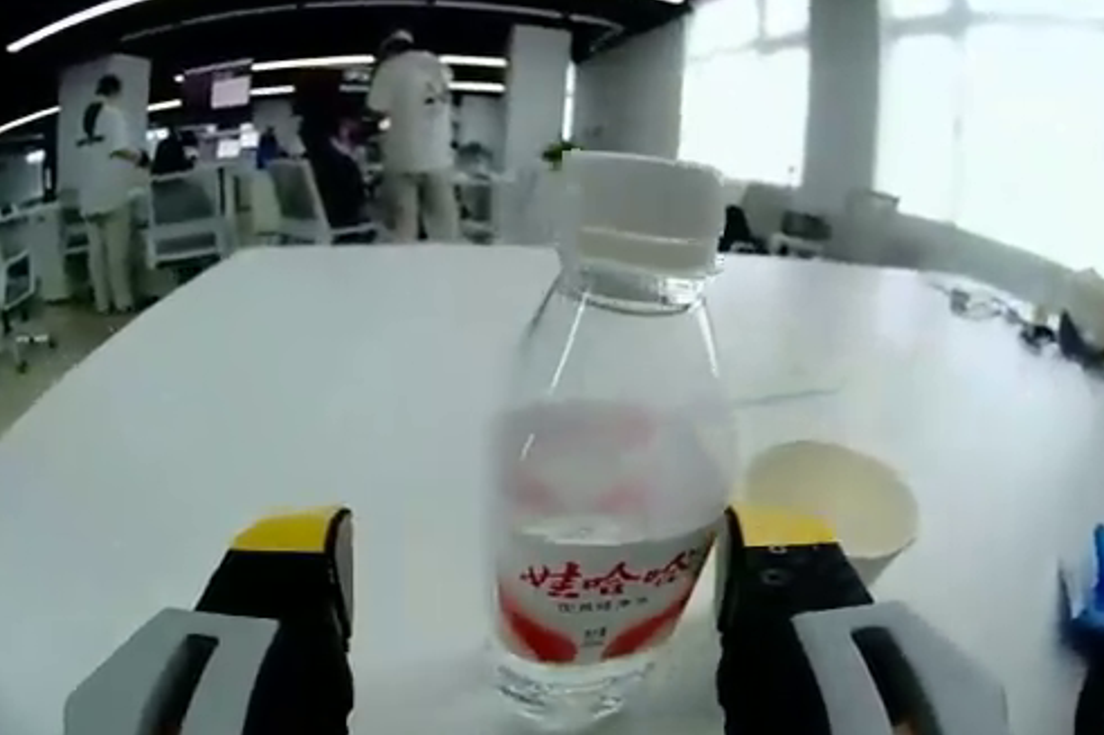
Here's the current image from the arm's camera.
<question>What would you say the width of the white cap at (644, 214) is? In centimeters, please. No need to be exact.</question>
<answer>2 centimeters.</answer>
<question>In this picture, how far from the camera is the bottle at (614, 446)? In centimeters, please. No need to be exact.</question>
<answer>8 centimeters.</answer>
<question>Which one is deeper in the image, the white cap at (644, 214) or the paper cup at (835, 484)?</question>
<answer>The paper cup.</answer>
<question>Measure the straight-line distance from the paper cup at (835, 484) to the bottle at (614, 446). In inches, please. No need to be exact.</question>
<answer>5 inches.</answer>
